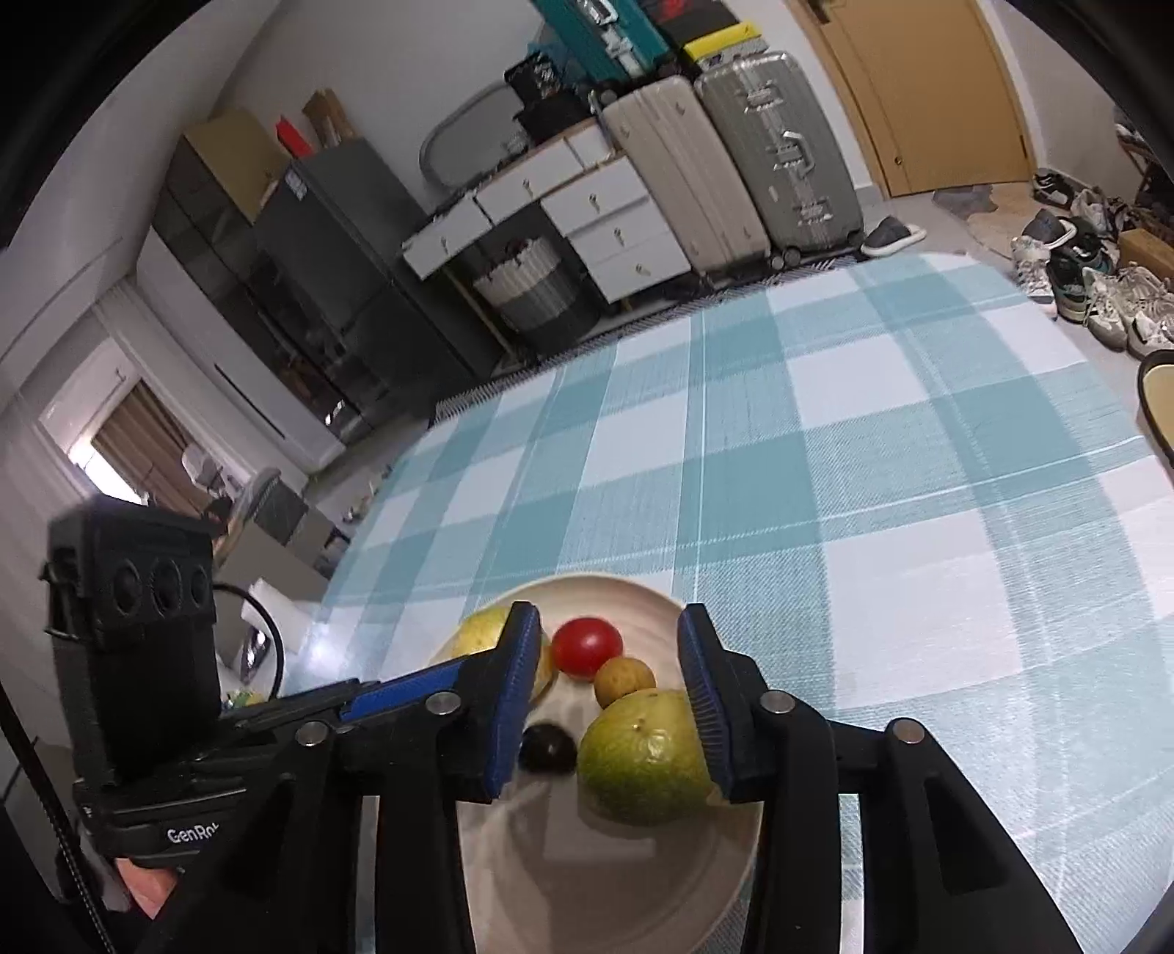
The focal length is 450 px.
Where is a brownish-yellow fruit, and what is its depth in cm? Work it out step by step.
Pixel: (621, 674)
Endpoints: (594, 689), (648, 667)
Apparent span = sqrt((648 - 594)^2 + (689 - 667)^2) = 58 px
Real span ≈ 2.2 cm
Distance from the camera = focal length * real span / apparent span = 450 * 2.2 / 58 = 17.1 cm
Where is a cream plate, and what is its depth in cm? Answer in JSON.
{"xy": [556, 879], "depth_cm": 13.9}
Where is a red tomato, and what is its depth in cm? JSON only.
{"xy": [585, 643], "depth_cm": 18.2}
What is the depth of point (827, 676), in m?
0.148
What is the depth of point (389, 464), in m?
2.095
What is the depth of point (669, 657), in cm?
18.1
